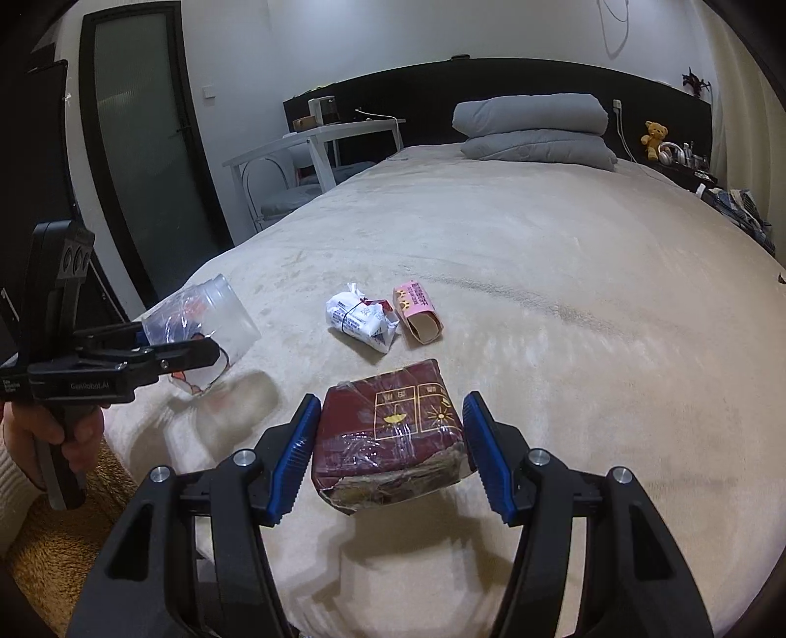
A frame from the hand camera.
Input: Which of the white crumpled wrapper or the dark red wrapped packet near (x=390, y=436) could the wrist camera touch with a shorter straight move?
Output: The dark red wrapped packet
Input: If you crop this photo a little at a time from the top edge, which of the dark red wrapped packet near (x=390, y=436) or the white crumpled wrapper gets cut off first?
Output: The white crumpled wrapper
